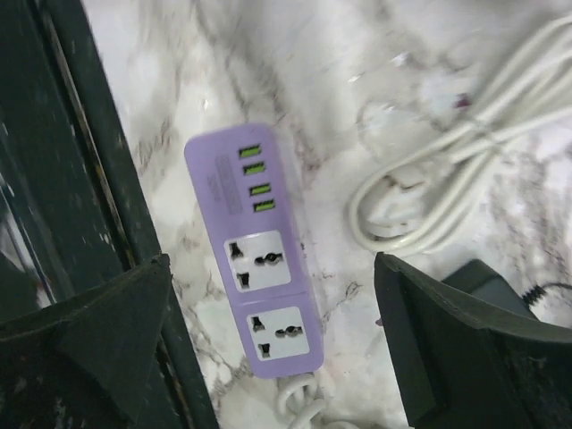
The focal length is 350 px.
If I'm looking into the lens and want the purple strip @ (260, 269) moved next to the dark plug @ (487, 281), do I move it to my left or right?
left

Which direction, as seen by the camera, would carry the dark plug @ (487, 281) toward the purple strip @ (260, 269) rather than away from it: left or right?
left

